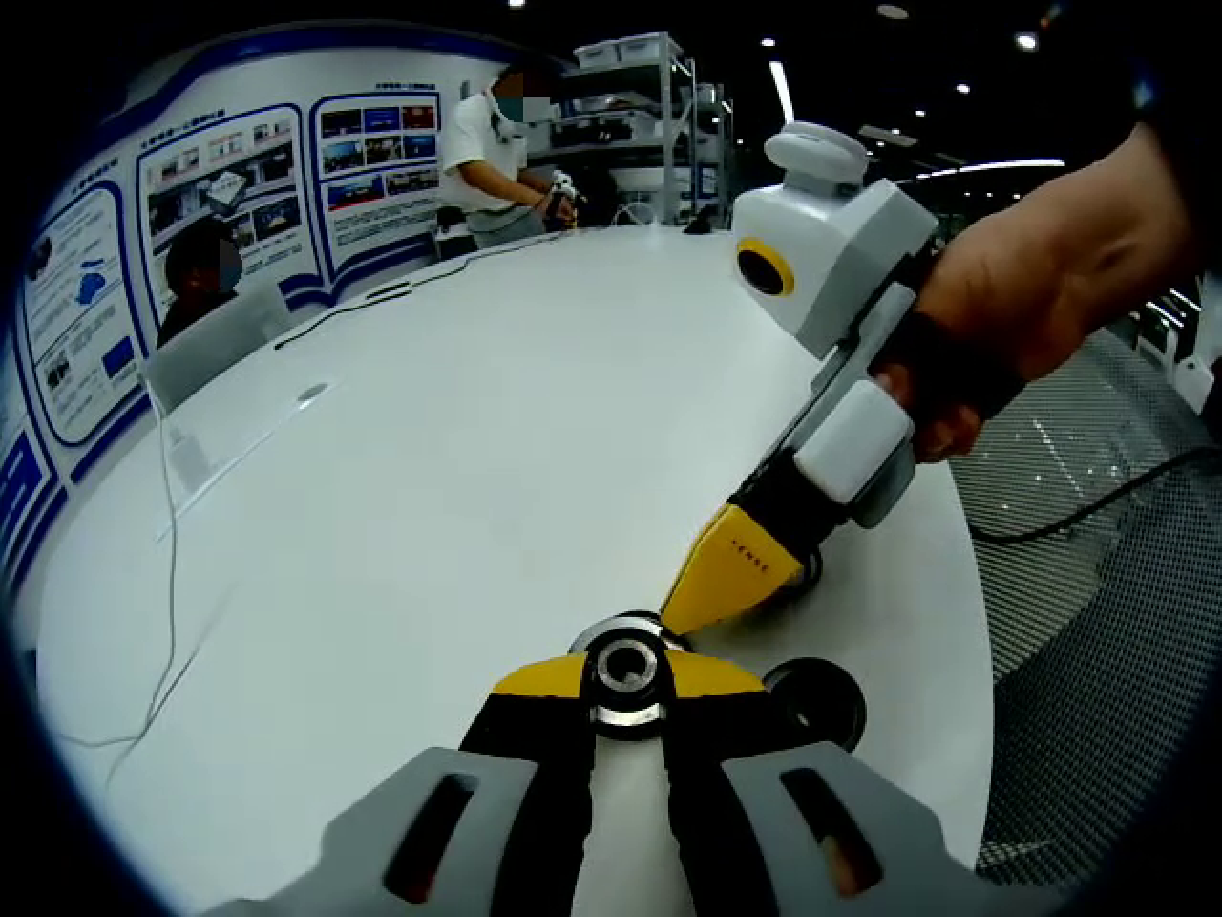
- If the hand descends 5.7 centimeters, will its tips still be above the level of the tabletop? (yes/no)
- no
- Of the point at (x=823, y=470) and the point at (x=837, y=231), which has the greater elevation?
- the point at (x=837, y=231)
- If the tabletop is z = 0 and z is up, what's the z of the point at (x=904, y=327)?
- 11.8 centimeters
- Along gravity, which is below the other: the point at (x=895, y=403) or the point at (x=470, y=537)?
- the point at (x=470, y=537)
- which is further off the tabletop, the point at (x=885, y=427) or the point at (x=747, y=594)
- the point at (x=885, y=427)
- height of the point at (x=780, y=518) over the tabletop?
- 6.6 centimeters
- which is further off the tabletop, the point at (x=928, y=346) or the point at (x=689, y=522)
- the point at (x=928, y=346)
